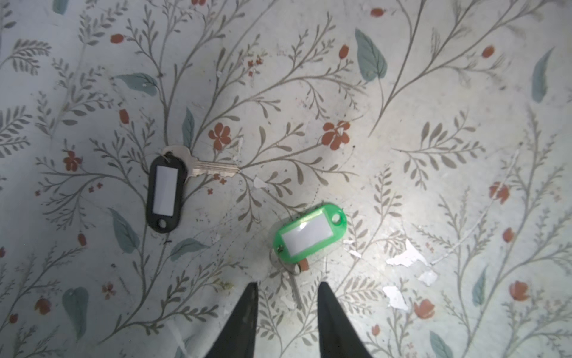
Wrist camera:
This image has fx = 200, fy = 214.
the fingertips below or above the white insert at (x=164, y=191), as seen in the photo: below
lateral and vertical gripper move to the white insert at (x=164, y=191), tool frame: left 8 cm, then up 2 cm
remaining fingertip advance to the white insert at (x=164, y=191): 5 cm
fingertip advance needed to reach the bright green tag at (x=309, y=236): 4 cm
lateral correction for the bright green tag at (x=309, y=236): right
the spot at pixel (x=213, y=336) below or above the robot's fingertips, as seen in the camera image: below
